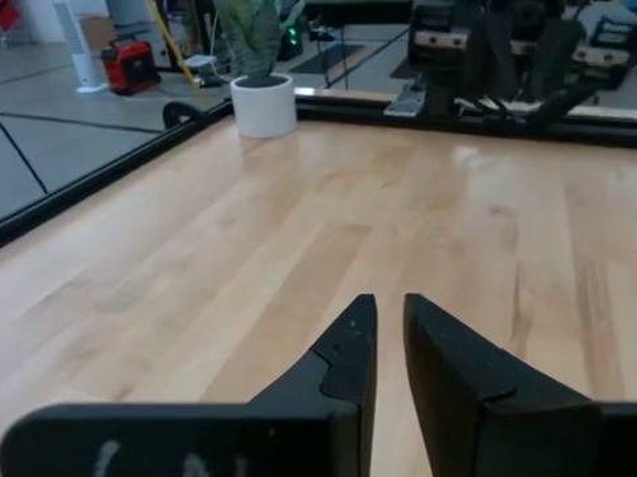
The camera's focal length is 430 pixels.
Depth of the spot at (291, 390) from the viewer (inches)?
About 2.4 in.

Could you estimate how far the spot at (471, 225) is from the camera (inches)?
About 16.9 in.

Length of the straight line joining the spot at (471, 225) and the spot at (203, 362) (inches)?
About 11.2 in.

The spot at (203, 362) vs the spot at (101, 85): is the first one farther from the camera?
No.

